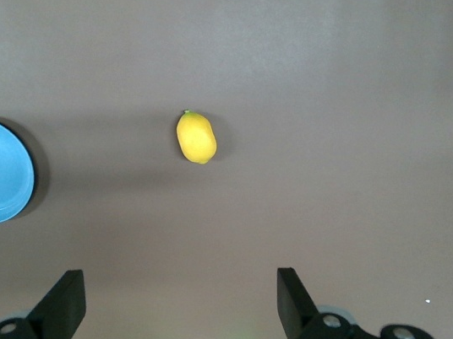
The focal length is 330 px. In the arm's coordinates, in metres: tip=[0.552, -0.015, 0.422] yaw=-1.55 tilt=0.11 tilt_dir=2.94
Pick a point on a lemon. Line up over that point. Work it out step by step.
Lemon: pixel (196, 137)
Going straight down, the gripper lands at: (199, 140)
Offset right in the picture ≈ -0.005 m
Offset up in the picture ≈ 0.004 m
Picture right, in the arm's axes = (cos(yaw), sin(yaw)) = (cos(-1.55), sin(-1.55)) = (0.021, -1.000)
Picture up, in the arm's axes = (-sin(yaw), cos(yaw)) = (1.000, 0.021)
Move = offset right · picture right + offset up · picture up = -0.005 · (0.021, -1.000) + 0.004 · (1.000, 0.021) = (0.004, 0.005) m
Target = tip + move = (0.552, -0.015) + (0.004, 0.005) = (0.556, -0.010) m
Distance to move = √(0.004² + 0.005²) = 0.006 m
Lined up to begin with (within 0.02 m)? 0.006 < 0.02, so yes
